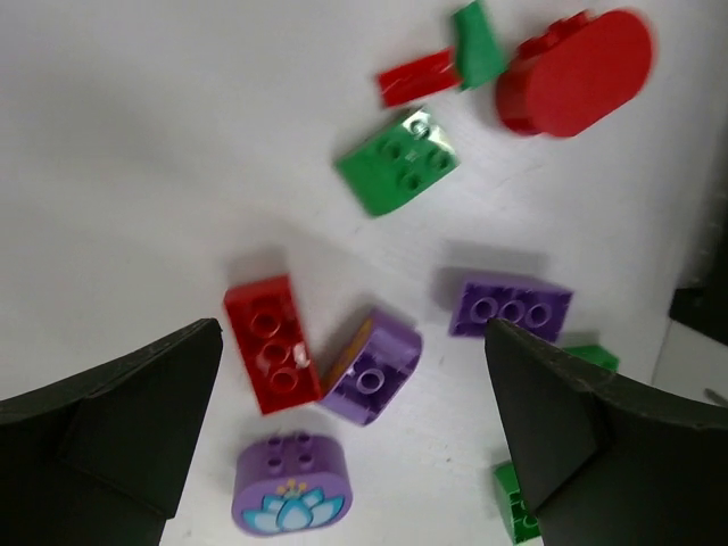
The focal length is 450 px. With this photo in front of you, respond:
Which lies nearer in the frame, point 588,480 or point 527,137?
point 588,480

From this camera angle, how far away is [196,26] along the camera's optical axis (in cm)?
18.3

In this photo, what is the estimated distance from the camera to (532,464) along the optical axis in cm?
10.8

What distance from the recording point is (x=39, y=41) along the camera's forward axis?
0.174 meters

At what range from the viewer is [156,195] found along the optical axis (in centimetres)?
20.0

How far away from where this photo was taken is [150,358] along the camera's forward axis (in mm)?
106

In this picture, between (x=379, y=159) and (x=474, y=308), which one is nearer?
(x=379, y=159)

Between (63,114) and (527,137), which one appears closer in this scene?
(63,114)

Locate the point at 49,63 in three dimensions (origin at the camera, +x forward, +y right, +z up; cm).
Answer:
(17.7, -12.8, 8.7)

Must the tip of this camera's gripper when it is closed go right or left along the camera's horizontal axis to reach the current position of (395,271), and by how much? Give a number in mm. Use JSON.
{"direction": "right", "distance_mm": 21}

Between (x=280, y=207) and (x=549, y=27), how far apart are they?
0.144 metres

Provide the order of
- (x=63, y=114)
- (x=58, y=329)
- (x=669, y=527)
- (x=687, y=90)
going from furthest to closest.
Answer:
(x=687, y=90)
(x=58, y=329)
(x=63, y=114)
(x=669, y=527)

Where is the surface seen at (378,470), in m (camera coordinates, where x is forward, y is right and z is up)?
(0.275, 0.007, -0.118)

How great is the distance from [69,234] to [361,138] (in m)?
0.140

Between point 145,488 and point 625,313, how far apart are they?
271 millimetres

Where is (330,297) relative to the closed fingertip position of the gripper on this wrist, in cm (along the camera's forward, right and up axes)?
(8.2, -1.3, 0.7)

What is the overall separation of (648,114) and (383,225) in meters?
0.153

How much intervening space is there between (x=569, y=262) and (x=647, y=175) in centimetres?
6.3

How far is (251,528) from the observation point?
232mm

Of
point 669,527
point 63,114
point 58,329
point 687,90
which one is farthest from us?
point 687,90

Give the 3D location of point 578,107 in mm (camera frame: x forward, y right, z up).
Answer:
(192, 92, 75)

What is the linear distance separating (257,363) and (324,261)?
60 millimetres

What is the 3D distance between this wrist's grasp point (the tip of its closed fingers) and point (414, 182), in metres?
0.083

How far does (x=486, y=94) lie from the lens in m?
0.214

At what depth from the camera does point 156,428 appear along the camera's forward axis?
0.106 meters

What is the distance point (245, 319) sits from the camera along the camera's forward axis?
20.8cm

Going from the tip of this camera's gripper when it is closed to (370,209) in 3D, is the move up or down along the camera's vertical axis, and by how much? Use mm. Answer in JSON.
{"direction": "up", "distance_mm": 49}
